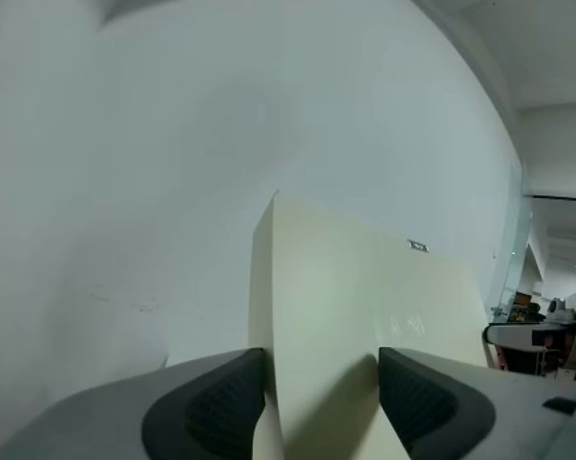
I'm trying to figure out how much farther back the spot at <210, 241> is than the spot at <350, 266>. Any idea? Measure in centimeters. 38.9 cm.
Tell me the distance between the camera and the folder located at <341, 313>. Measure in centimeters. It's roughly 9.9 cm from the lens.
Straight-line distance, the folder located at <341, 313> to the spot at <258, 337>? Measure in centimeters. Roughly 4.6 cm in a straight line.
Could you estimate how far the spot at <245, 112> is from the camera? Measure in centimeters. The camera is 49.9 cm from the spot at <245, 112>.
